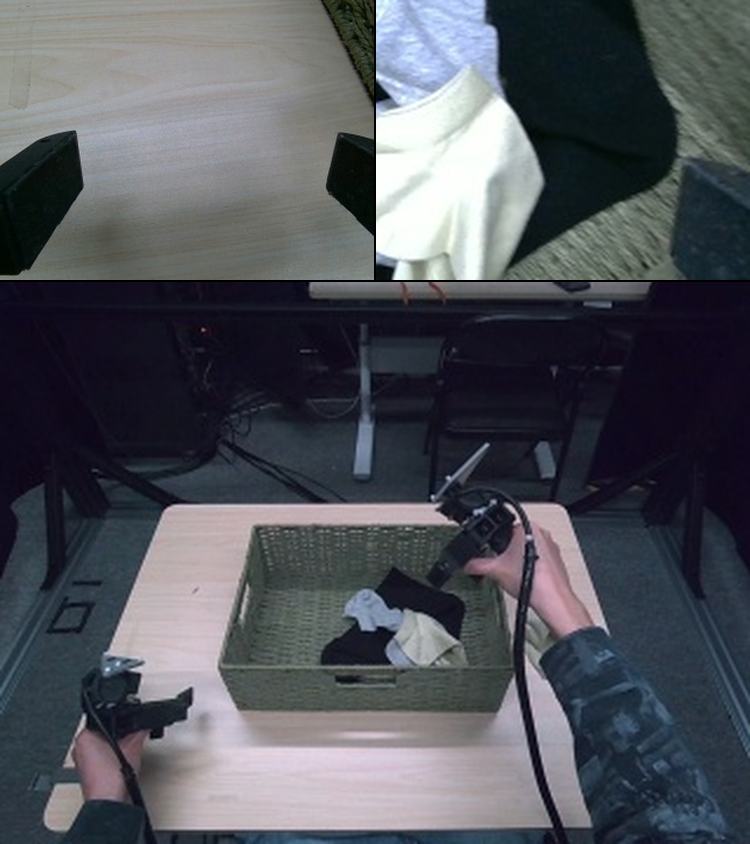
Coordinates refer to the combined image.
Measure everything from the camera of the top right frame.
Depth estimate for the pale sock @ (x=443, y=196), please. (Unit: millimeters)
Around 224 millimeters.
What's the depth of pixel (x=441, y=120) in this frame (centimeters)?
I'd say 21.8 centimeters.
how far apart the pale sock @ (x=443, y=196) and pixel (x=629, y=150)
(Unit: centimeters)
Roughly 9.5 centimeters in a straight line.
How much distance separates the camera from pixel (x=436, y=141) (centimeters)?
Roughly 22.0 centimeters.
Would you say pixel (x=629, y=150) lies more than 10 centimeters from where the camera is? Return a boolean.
True
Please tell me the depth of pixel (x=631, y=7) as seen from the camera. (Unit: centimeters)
Its depth is about 27.3 centimeters.
